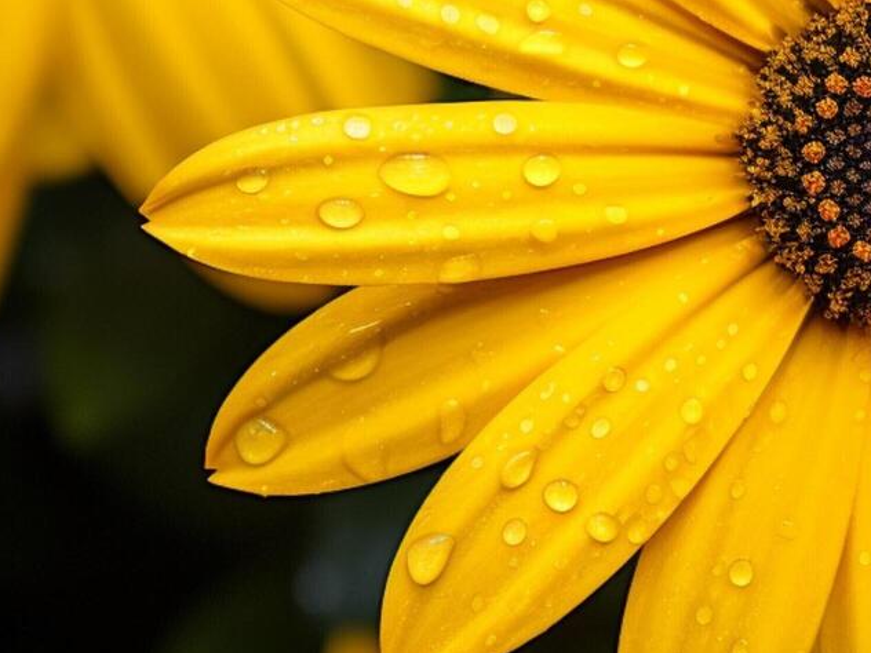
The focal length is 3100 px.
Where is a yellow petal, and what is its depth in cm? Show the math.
Position in the image: (447, 189)
Endpoints: (144, 208), (742, 175)
Size in the image = sqrt((742 - 144)^2 + (208 - 175)^2) = 599 px
Real size ≈ 2.9 cm
Depth = focal length * real size / size in the image = 3100 * 2.9 / 599 = 15.0 cm
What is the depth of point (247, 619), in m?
0.213
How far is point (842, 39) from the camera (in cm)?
16.7
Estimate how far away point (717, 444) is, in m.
0.157
